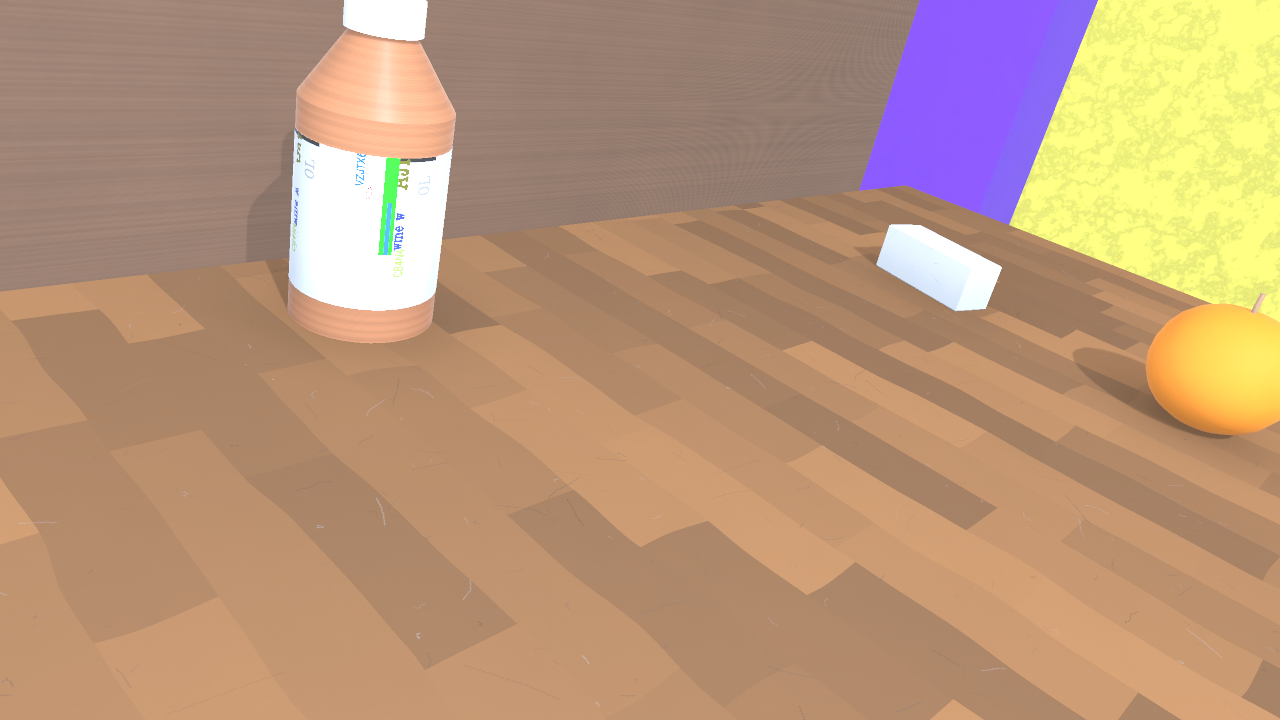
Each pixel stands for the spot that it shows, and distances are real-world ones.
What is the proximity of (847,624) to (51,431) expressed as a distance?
253mm

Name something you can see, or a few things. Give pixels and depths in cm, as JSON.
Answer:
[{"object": "bottle", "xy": [370, 180], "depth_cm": 34.9}]

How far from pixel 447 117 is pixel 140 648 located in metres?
0.22

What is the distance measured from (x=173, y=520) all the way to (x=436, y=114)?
175mm

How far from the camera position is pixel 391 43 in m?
0.34

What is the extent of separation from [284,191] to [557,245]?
0.15 m

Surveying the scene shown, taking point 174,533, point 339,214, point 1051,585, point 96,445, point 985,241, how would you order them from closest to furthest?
point 174,533 → point 96,445 → point 1051,585 → point 339,214 → point 985,241

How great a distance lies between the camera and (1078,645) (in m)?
0.30

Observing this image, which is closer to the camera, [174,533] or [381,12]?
[174,533]

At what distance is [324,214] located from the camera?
1.168 ft

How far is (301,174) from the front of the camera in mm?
357

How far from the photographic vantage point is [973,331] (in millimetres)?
542

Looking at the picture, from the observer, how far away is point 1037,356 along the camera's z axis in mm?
527

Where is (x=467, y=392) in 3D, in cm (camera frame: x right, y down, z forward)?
(-6.7, 1.3, 36.1)

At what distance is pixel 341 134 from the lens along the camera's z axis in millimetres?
341

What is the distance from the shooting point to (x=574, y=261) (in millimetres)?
511

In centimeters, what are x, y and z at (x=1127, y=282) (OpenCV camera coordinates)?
(37.3, -5.9, 71.1)

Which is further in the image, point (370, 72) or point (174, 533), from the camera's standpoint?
point (370, 72)
